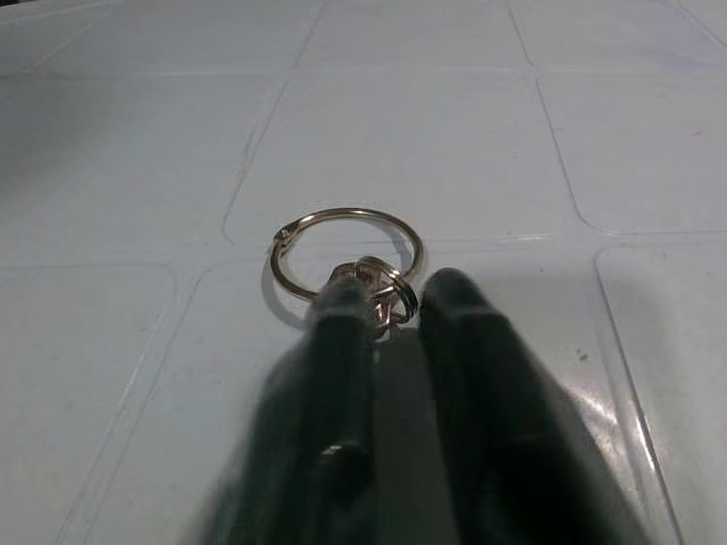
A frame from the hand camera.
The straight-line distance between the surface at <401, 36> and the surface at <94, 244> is 7 inches.
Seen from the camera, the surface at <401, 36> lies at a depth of 9 inches.
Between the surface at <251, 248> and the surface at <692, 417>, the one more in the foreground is the surface at <692, 417>.
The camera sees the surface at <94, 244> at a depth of 5 inches.
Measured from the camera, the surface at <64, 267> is 5 inches away.
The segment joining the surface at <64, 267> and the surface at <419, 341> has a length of 4 inches.
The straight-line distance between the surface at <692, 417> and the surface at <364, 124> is 5 inches.
